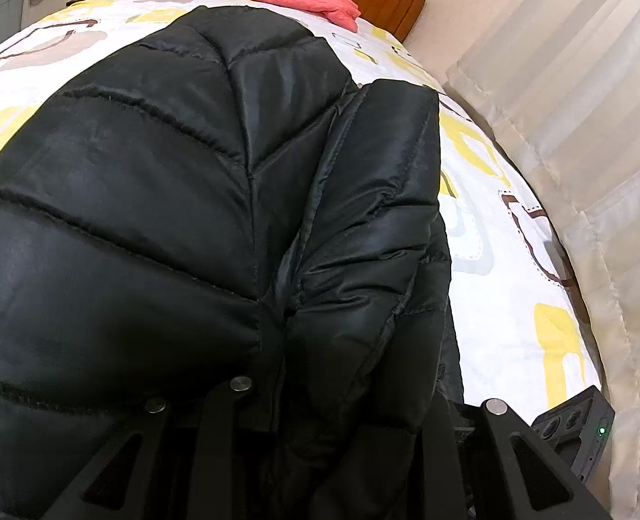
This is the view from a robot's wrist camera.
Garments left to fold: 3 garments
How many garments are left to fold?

There are 3 garments left to fold.

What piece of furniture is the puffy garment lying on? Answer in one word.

Bed

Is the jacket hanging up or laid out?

Laid out

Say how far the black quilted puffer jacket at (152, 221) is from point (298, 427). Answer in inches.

3.4 inches

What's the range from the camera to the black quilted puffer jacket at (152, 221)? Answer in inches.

3.6 inches

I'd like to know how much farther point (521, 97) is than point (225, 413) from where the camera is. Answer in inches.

19.8 inches

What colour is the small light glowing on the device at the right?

The small light is green.

